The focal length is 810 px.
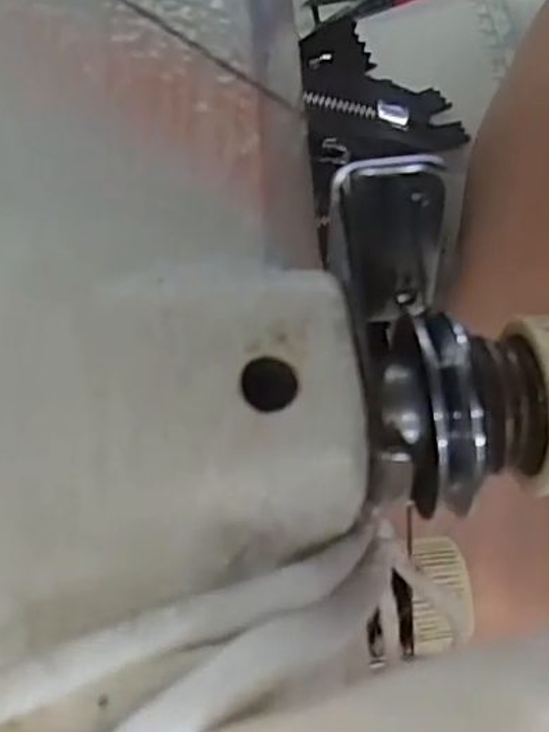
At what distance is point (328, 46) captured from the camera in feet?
1.106

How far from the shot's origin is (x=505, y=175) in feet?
0.928

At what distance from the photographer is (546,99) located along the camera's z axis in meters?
0.279

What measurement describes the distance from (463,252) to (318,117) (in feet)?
0.258

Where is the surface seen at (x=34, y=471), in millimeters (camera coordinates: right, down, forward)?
(-29, 13, 100)

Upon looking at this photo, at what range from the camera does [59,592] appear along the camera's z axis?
8.6 cm

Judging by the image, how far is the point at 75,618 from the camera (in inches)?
3.27

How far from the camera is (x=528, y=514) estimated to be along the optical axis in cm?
22.5

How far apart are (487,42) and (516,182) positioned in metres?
0.126

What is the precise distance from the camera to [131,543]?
91mm

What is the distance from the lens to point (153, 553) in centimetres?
8.9

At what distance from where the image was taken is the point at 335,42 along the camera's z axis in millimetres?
336

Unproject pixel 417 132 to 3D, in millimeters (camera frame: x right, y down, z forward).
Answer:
(57, -92, 318)

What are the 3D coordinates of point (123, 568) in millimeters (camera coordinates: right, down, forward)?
(-16, 22, 88)
